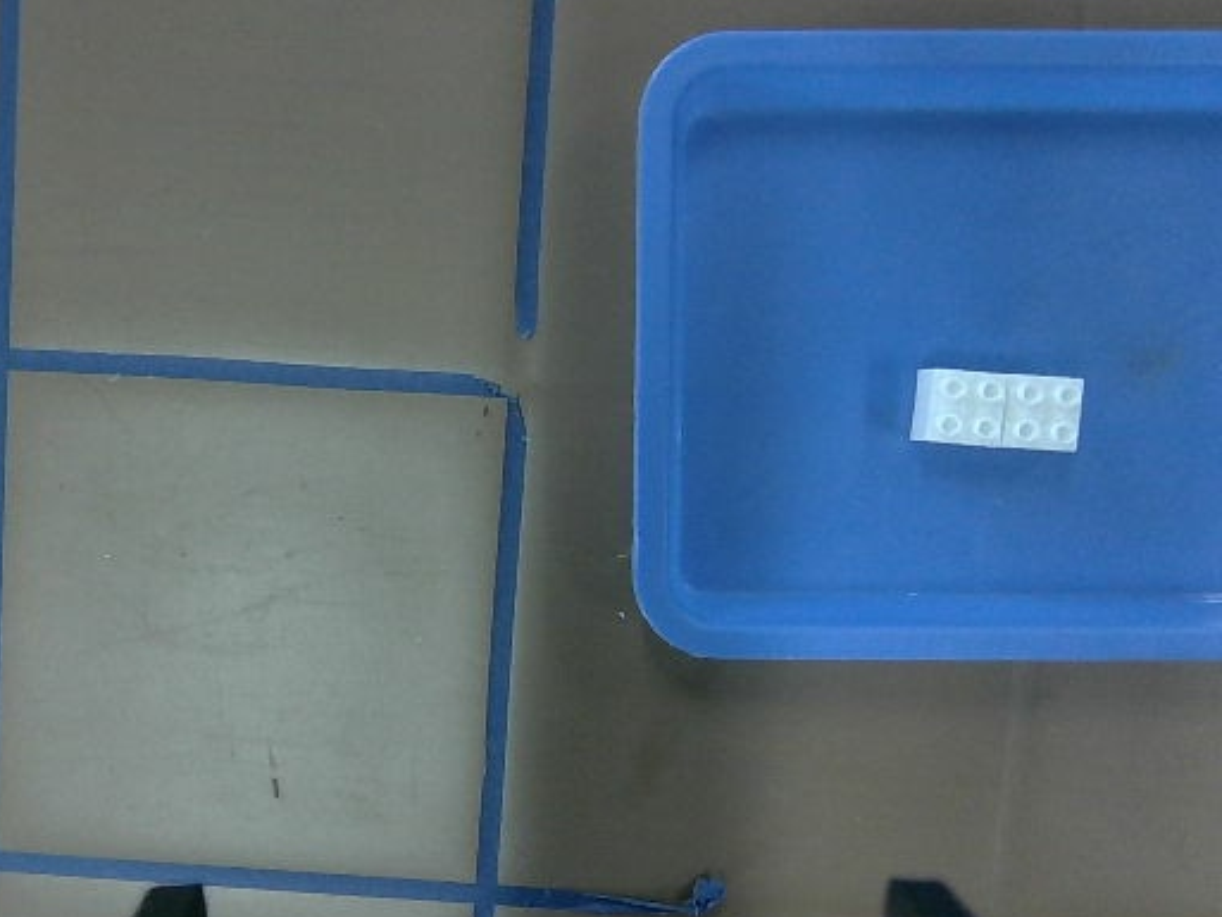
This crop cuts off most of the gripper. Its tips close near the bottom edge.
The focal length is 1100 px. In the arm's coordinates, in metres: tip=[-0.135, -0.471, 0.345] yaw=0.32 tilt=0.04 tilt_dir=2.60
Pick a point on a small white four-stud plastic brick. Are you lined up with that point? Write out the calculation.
Small white four-stud plastic brick: at (965, 408)
Spot straight below the gripper: (514, 563)
Gap right in the picture ≈ 0.196 m
Gap up in the picture ≈ 0.071 m
Picture right, in the arm's axes = (cos(yaw), sin(yaw)) = (cos(0.32), sin(0.32)) = (0.949, 0.315)
Picture up, in the arm's axes = (-sin(yaw), cos(yaw)) = (-0.315, 0.949)
Move = gap right × picture right + gap up × picture up = 0.196 × (0.949, 0.315) + 0.071 × (-0.315, 0.949) = (0.164, 0.129) m
Target = tip + move = (-0.135, -0.471) + (0.164, 0.129) = (0.029, -0.342) m
Distance to move = √(0.164² + 0.129²) = 0.209 m
Lined up (within 0.02 m)? 0.209 ≥ 0.02, so no
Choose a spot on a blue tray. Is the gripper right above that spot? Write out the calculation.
Blue tray: at (875, 206)
Spot straight below the gripper: (514, 563)
Gap right in the picture ≈ 0.162 m
Gap up in the picture ≈ 0.161 m
Picture right, in the arm's axes = (cos(yaw), sin(yaw)) = (cos(0.32), sin(0.32)) = (0.949, 0.315)
Picture up, in the arm's axes = (-sin(yaw), cos(yaw)) = (-0.315, 0.949)
Move = gap right × picture right + gap up × picture up = 0.162 × (0.949, 0.315) + 0.161 × (-0.315, 0.949) = (0.103, 0.204) m
Target = tip + move = (-0.135, -0.471) + (0.103, 0.204) = (-0.032, -0.267) m
Distance to move = √(0.103² + 0.204²) = 0.229 m
Lined up (within 0.02 m)? 0.229 ≥ 0.02, so no
